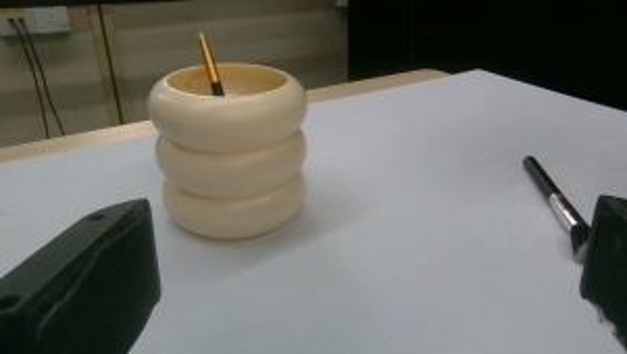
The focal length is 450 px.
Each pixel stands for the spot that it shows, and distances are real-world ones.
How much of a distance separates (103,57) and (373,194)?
131.2cm

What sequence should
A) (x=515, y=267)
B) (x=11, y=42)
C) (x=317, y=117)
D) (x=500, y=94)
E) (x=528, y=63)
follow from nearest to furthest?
(x=515, y=267) → (x=317, y=117) → (x=500, y=94) → (x=528, y=63) → (x=11, y=42)

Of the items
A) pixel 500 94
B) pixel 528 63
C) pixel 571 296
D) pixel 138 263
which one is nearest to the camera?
pixel 138 263

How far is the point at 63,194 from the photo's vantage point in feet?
1.18

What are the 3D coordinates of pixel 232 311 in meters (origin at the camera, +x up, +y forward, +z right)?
(-0.075, 0.250, -0.045)

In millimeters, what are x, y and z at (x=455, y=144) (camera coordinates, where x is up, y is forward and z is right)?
(33, 458, 145)

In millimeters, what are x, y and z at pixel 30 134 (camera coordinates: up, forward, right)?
(126, 1360, -840)

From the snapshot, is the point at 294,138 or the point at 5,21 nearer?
the point at 294,138

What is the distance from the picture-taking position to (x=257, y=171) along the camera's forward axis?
0.928 ft

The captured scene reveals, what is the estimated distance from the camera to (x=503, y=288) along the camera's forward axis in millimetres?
268

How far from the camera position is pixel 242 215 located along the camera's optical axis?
0.962 feet

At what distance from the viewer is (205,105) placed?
0.26m

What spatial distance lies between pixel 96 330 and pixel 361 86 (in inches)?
26.05

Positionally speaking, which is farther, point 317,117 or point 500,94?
point 500,94

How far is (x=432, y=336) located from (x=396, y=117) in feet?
1.08

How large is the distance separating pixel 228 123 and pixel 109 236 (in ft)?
0.64

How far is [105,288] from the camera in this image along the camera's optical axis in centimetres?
7.1

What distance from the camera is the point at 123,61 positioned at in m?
1.47

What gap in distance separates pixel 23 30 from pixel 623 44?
148.0 cm

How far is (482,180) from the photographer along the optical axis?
1.284 feet

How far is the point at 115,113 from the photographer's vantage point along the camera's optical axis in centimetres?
150.2

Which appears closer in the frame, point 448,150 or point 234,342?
point 234,342

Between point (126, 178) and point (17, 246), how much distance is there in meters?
0.10
